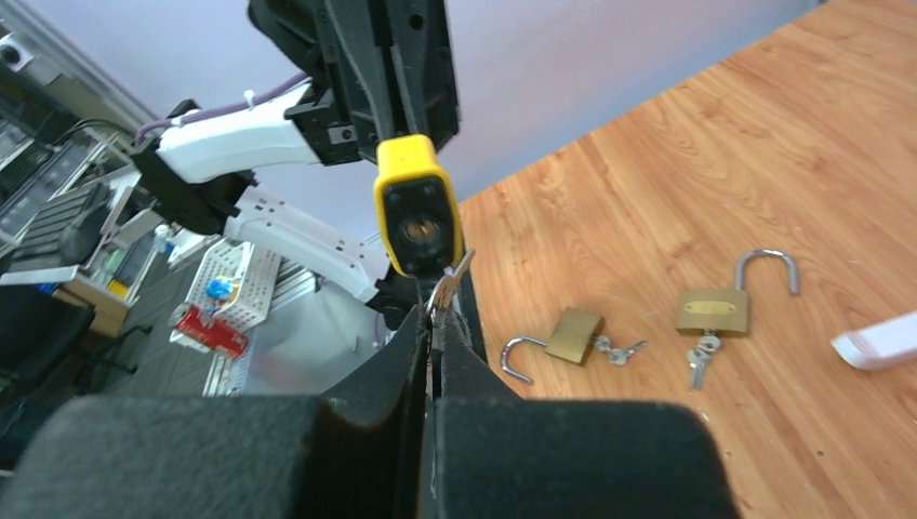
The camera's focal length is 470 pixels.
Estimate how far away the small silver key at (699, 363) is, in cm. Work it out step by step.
Physical size ≈ 4.1 cm
Edges: (699, 349), (699, 389)
Size in the image = 389 - 349 = 40 px
Depth = focal length × physical size / size in the image = 470 × 4.1 / 40 = 48.2 cm
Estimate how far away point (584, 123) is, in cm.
84.6
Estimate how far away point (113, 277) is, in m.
3.78
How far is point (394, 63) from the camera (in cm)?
22.4
